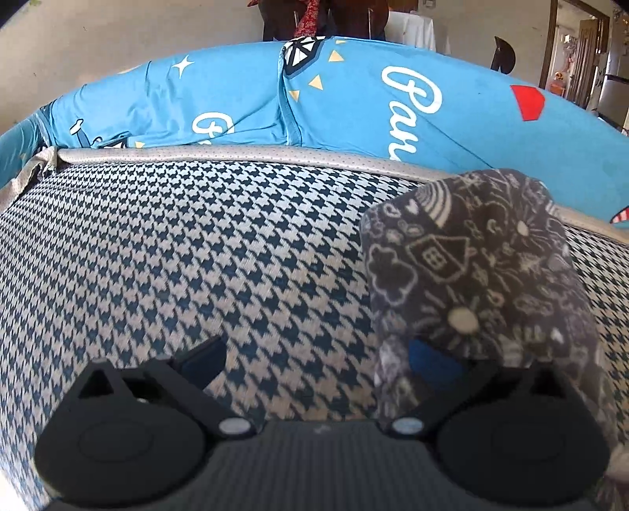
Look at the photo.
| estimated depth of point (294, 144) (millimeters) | 374 |
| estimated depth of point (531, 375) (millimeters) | 69 |
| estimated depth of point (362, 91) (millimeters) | 325 |
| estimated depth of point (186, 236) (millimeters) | 275 |
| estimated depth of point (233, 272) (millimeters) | 247 |
